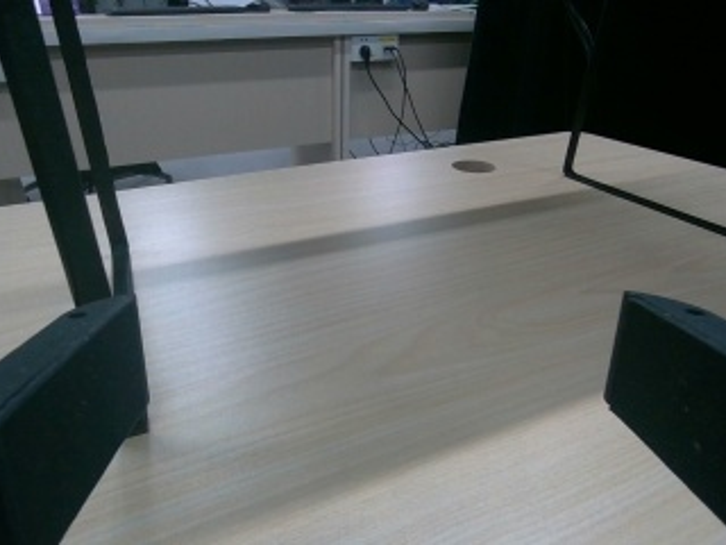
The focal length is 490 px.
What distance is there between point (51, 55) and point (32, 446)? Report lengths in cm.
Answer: 176.2
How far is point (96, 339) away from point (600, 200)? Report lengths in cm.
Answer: 59.0
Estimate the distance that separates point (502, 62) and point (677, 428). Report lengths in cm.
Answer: 167.0
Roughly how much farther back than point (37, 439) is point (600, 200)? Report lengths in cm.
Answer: 50.9
